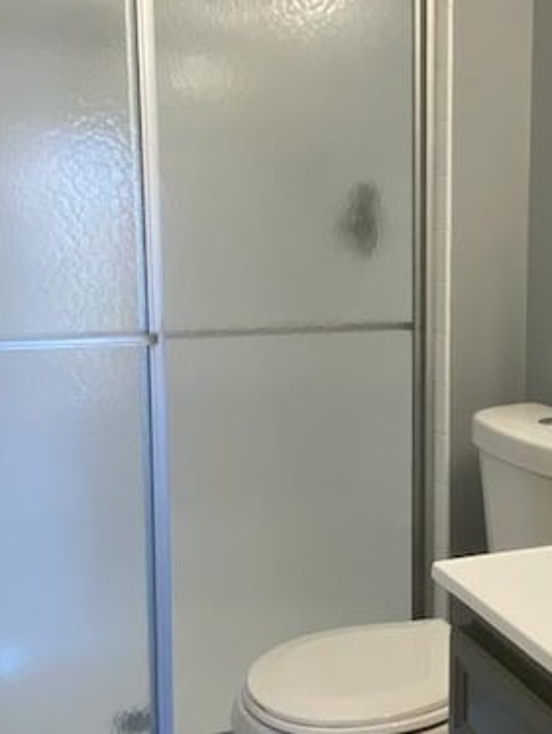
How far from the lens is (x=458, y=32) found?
1917 millimetres

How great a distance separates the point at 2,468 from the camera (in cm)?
192

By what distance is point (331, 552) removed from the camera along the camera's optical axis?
7.00 feet

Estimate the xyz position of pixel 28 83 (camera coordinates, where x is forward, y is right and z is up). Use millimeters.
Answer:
(1849, -473, 554)

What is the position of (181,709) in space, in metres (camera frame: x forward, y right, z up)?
(2.08, -0.20, -0.76)

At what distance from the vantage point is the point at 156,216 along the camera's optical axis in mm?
1924

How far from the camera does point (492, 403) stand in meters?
2.03

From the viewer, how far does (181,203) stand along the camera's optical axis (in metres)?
1.95

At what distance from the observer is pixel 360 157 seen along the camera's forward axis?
2040mm

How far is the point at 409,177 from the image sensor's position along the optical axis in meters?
2.06

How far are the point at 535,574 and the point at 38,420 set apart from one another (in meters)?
1.17

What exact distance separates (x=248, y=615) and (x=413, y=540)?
1.38ft

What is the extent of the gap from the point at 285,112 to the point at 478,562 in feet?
3.94

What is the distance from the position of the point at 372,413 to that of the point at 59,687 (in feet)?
2.93

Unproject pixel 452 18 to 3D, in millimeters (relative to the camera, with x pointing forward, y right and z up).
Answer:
(1917, 380, 745)

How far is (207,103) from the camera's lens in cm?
195

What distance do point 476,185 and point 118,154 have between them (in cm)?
75

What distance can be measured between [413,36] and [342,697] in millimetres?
1394
